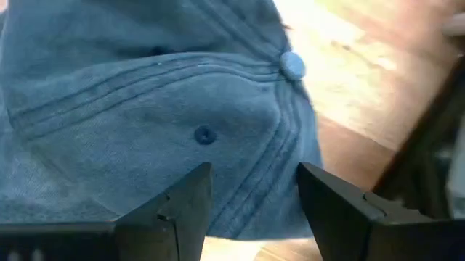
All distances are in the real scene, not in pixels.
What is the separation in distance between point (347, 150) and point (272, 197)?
0.09 m

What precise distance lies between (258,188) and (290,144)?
2.6 cm

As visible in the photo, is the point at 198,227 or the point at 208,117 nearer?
the point at 198,227

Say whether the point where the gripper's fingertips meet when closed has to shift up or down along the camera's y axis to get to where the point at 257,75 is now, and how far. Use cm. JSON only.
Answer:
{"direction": "up", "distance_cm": 4.8}

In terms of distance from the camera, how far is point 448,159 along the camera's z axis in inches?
5.48

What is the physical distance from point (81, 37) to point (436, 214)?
20.6 cm

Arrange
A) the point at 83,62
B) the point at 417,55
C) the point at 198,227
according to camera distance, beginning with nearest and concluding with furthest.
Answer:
the point at 198,227, the point at 83,62, the point at 417,55

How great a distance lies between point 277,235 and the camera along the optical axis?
108 millimetres

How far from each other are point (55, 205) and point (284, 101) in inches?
4.66

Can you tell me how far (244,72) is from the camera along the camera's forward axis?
0.392 ft

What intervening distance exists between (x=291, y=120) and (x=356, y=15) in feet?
0.27

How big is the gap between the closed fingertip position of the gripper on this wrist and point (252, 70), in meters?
0.05

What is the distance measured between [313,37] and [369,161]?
96 mm

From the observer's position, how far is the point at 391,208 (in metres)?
0.06

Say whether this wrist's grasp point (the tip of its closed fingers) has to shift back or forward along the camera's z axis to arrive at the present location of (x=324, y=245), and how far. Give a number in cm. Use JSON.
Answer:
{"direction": "back", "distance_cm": 2.7}

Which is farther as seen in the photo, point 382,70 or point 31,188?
point 382,70

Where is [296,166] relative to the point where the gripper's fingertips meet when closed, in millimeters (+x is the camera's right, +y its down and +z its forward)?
(18, -2, 2)

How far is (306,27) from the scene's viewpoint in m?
0.14

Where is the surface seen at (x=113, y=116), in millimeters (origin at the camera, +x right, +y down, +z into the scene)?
(-53, -6, 100)

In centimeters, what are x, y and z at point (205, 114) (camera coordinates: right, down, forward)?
(-1.4, -0.7, 10.6)

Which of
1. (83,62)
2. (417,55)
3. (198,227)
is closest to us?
(198,227)

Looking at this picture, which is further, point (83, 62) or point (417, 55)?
point (417, 55)

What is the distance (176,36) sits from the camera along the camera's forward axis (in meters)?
0.11

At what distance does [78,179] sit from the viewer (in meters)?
0.10

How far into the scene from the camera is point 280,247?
0.621 feet

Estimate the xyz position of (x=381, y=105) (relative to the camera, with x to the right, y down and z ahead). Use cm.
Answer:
(9.8, -1.7, 15.7)

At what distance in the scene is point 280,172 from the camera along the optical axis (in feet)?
0.36
